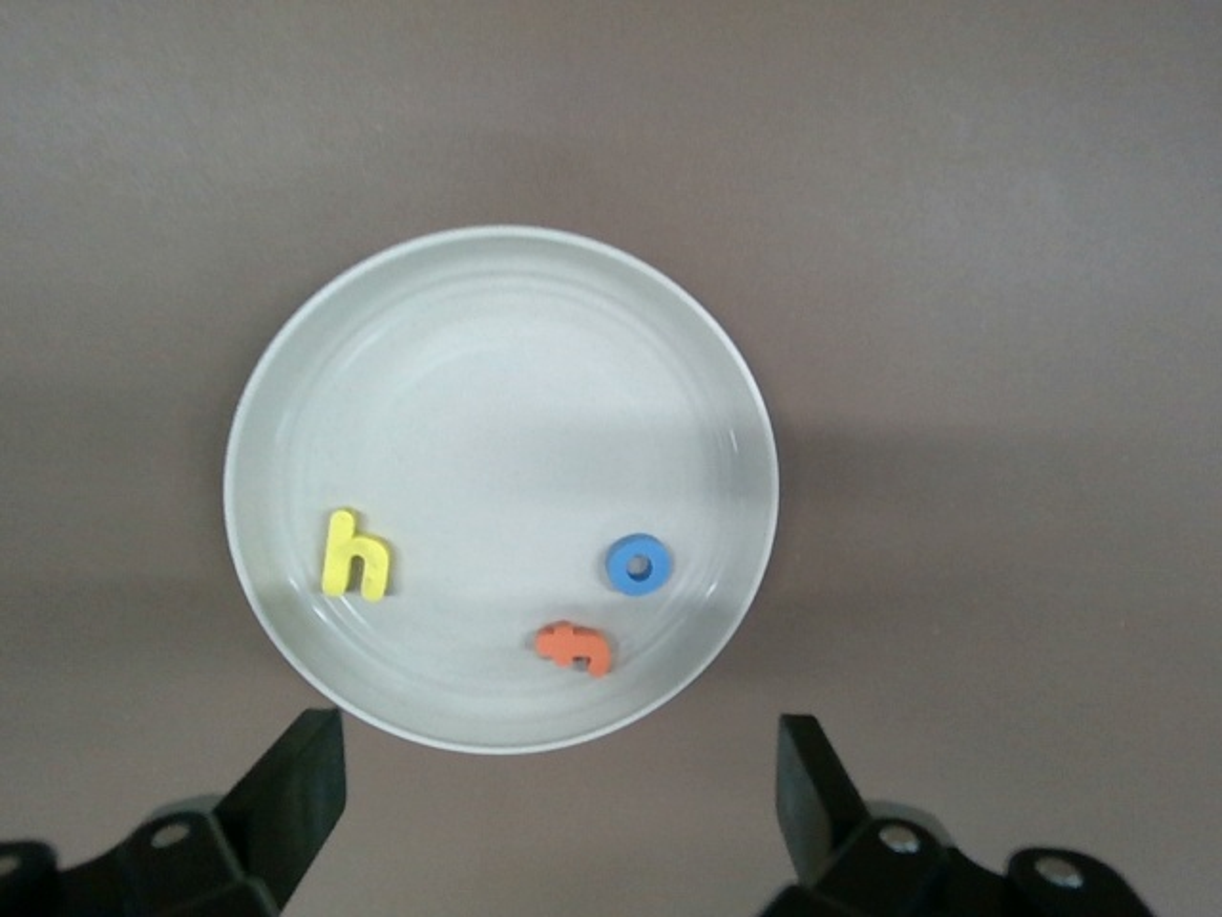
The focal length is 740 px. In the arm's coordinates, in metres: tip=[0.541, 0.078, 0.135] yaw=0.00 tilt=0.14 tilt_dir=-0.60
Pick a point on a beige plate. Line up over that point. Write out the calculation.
Beige plate: pixel (503, 287)
Where the gripper would land: (547, 548)
Gap right in the picture ~ -0.014 m
Gap up in the picture ~ 0.100 m
Picture right, in the arm's axes = (cos(yaw), sin(yaw)) = (cos(0.00), sin(0.00)) = (1.000, 0.000)
Picture up, in the arm's axes = (-sin(yaw), cos(yaw)) = (0.000, 1.000)
Move = gap right * picture right + gap up * picture up = -0.014 * (1.000, 0.000) + 0.100 * (0.000, 1.000) = (-0.014, 0.100) m
Goal = tip + move = (0.541, 0.078) + (-0.014, 0.100) = (0.527, 0.178) m
Length of the move = sqrt((-0.014)**2 + 0.100**2) = 0.101 m
Lined up before the move (within 0.02 m)? 0.101 >= 0.02, so no
